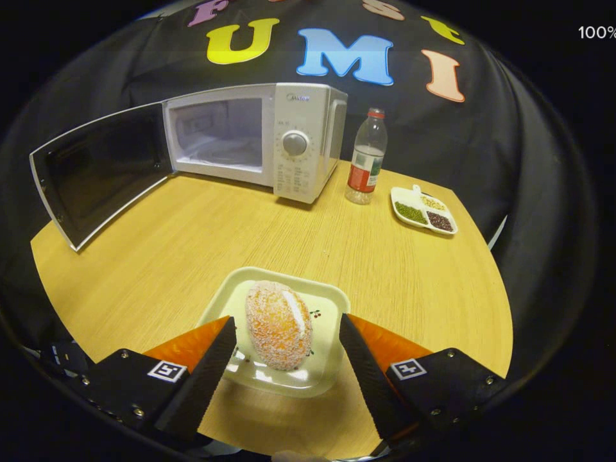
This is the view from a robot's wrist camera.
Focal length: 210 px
depth of point (342, 256):
290 millimetres
depth order point (419, 169) vs point (162, 107) - farther:
point (419, 169)
range to point (287, 175):
341 millimetres
point (229, 176) observed depth:
411 millimetres
